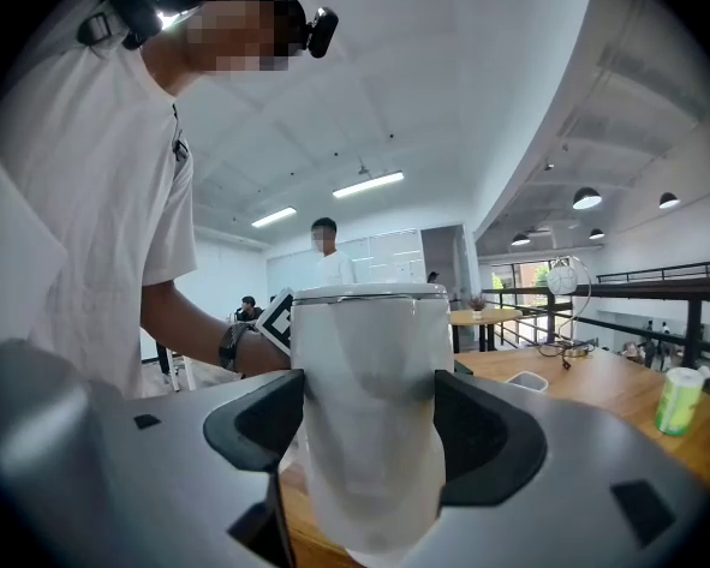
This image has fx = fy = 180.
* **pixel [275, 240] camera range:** 530.1 cm
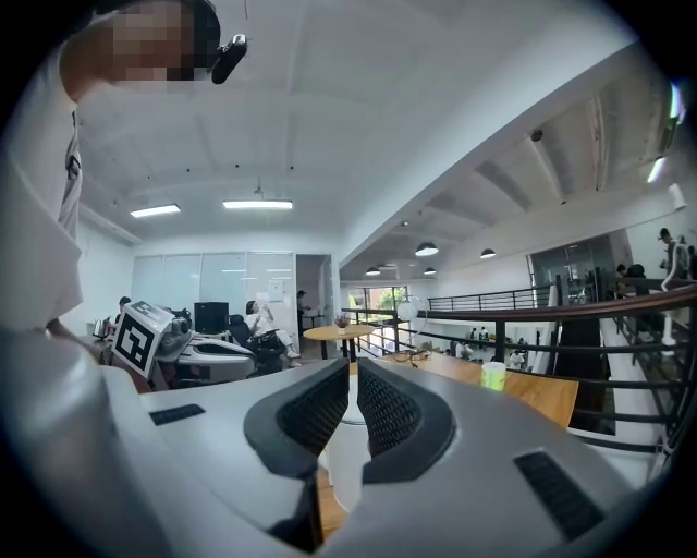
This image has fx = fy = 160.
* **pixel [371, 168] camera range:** 238.2 cm
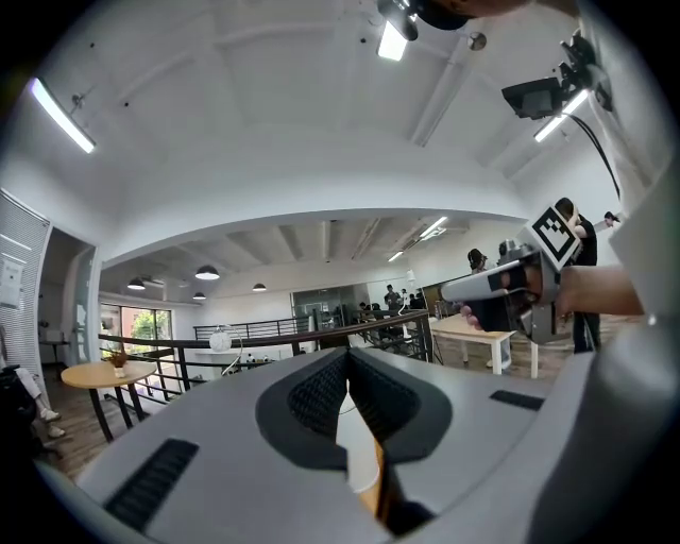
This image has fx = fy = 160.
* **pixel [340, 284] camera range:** 722.1 cm
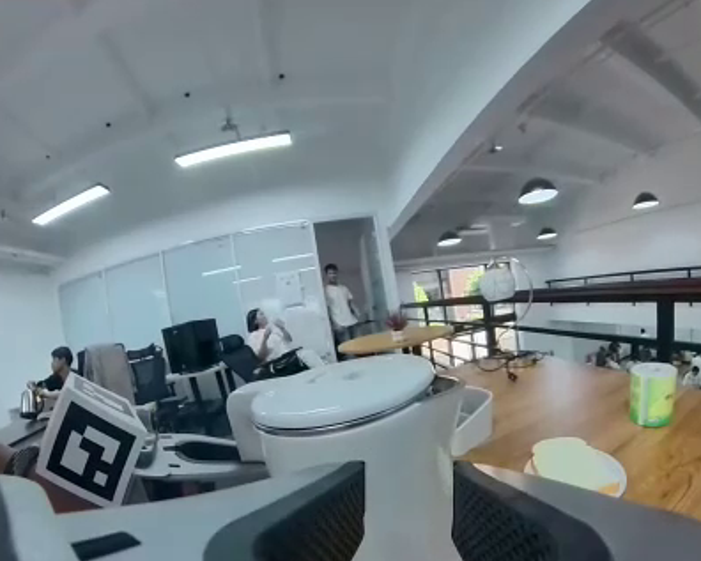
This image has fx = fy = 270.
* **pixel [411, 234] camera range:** 670.4 cm
